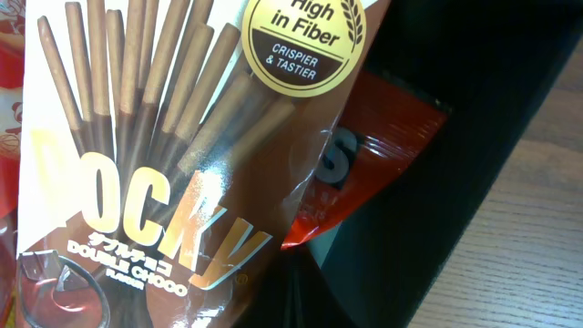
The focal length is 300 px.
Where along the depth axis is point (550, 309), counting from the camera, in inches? 6.8 in
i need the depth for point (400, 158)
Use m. 0.105 m
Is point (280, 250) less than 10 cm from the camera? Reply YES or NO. YES
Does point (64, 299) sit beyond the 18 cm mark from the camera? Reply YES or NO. NO
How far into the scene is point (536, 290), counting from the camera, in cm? 17.0 cm
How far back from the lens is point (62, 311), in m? 0.082 m
